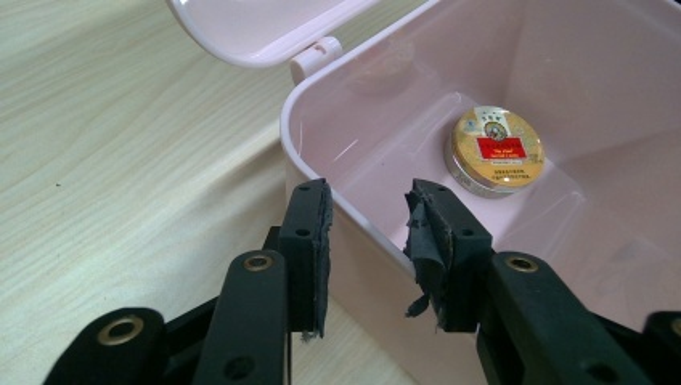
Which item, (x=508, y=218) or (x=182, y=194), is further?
(x=508, y=218)

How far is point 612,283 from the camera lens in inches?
9.53

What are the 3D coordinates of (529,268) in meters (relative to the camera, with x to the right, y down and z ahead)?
(0.038, 0.015, 0.070)

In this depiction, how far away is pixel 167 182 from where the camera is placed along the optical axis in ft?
0.767

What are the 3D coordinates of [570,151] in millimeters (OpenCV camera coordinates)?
(178, -32, 267)

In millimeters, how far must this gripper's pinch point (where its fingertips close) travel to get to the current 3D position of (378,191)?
139

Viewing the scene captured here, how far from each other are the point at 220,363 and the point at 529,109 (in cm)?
29.1

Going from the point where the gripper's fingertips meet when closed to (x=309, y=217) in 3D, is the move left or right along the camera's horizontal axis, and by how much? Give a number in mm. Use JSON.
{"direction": "left", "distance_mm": 17}

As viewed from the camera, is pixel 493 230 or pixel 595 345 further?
pixel 493 230

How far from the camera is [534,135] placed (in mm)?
262

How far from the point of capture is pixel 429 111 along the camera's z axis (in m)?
0.288

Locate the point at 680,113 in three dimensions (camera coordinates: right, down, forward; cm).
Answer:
(20.2, -4.7, 20.6)

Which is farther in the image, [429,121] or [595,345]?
[429,121]

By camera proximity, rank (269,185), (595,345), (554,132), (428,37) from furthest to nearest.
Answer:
(554,132) → (269,185) → (428,37) → (595,345)

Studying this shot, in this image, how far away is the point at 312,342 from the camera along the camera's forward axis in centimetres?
20.4

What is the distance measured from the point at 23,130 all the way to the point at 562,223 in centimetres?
38.9

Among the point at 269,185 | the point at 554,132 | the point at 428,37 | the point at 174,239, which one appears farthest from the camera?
the point at 554,132

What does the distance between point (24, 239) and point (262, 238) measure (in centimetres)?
13.8

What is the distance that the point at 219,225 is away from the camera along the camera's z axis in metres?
0.227

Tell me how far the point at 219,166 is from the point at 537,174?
0.225 m

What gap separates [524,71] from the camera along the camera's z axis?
256mm

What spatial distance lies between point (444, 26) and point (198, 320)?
18.9cm

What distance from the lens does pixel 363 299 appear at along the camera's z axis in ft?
0.550

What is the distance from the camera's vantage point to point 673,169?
222mm

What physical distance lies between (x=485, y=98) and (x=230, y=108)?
0.683 feet

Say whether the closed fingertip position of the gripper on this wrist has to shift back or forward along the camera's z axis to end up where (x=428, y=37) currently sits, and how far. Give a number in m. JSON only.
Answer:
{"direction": "forward", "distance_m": 0.069}

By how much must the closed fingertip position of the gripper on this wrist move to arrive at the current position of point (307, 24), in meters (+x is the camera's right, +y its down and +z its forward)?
(-0.026, -0.089, 0.056)
